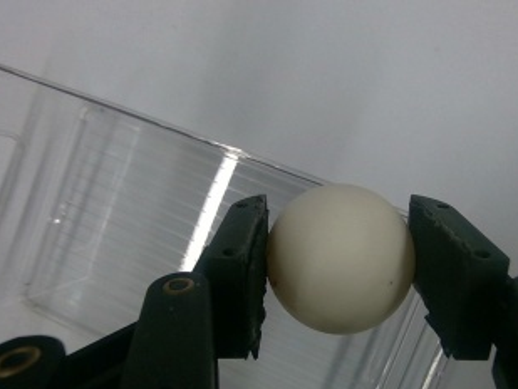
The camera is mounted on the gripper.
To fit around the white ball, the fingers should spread 0.03 meters.
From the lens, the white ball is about 0.08 meters away.
